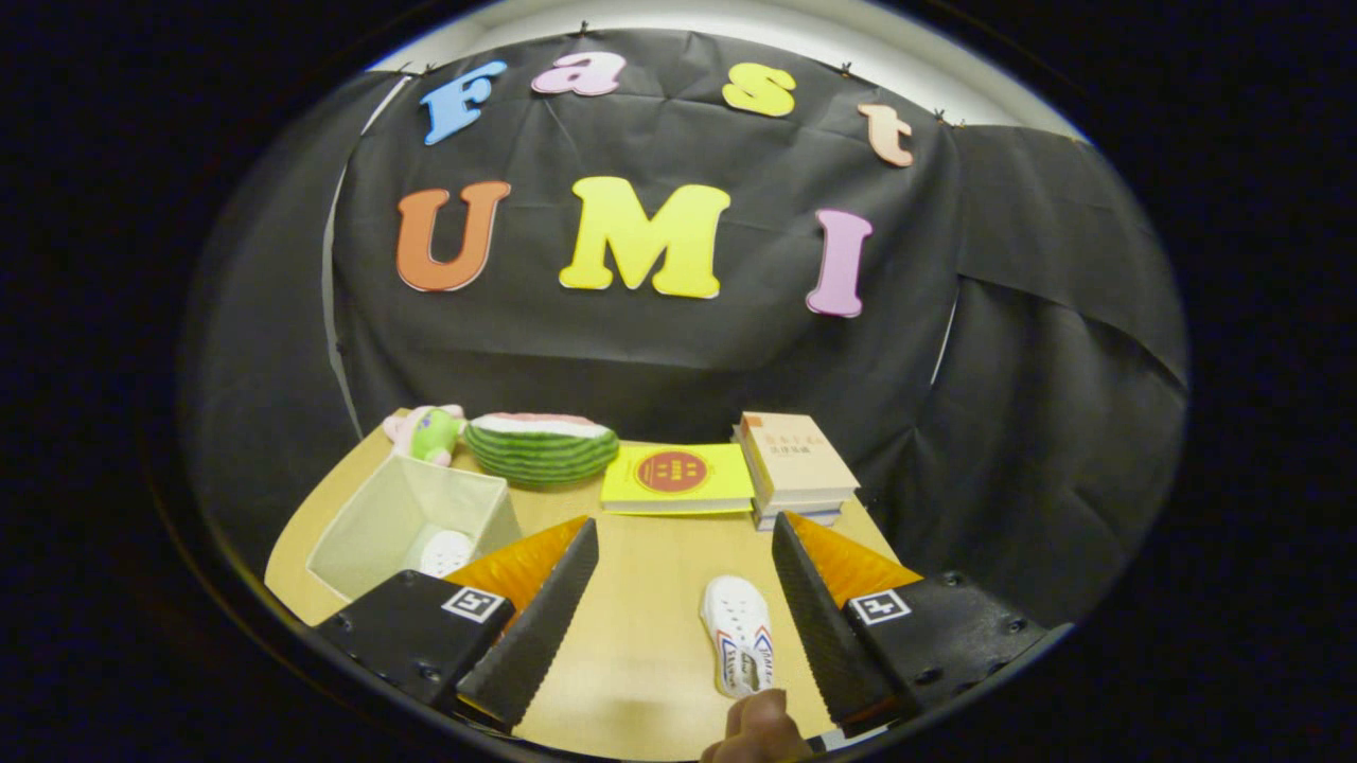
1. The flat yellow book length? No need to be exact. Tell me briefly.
Around 0.27 meters long.
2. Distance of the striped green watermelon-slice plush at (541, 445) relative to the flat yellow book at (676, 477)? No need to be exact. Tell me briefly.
Approximately 0.25 meters.
